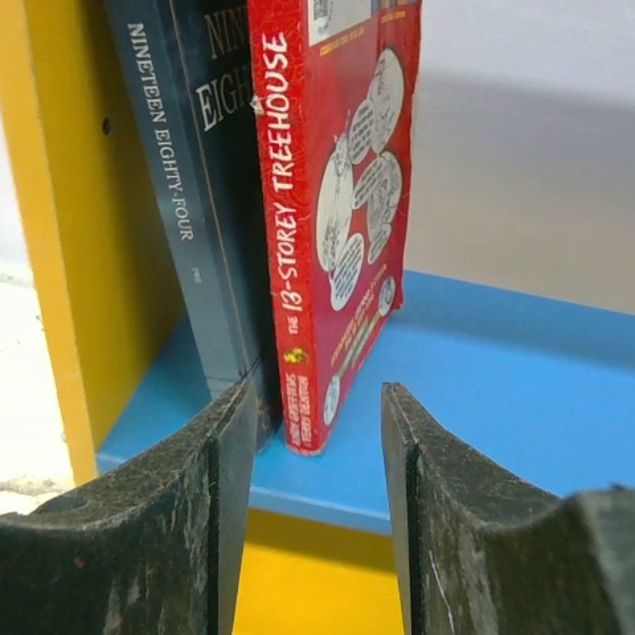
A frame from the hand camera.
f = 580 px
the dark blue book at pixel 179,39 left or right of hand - Left
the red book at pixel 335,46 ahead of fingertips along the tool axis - 4.0 inches
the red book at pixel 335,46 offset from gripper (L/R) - Right by 0.2 inches
